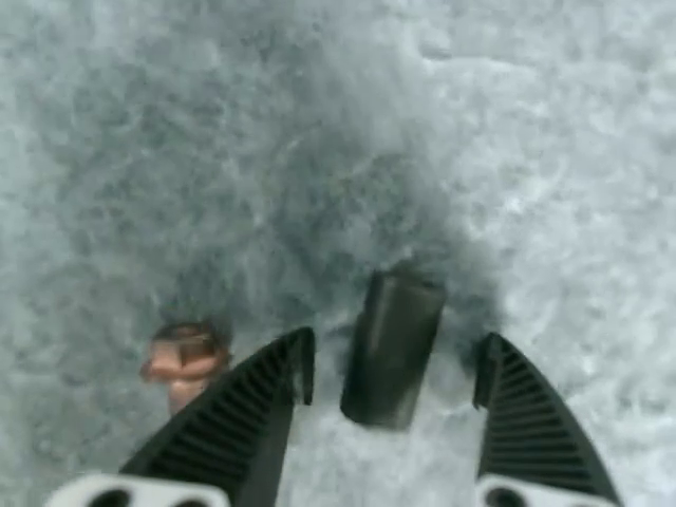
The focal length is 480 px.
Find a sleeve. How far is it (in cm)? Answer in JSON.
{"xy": [393, 364], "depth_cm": 11.1}
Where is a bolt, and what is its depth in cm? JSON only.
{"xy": [183, 360], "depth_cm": 11.2}
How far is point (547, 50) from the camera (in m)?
0.12
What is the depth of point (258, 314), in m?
0.12
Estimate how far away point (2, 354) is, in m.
0.12
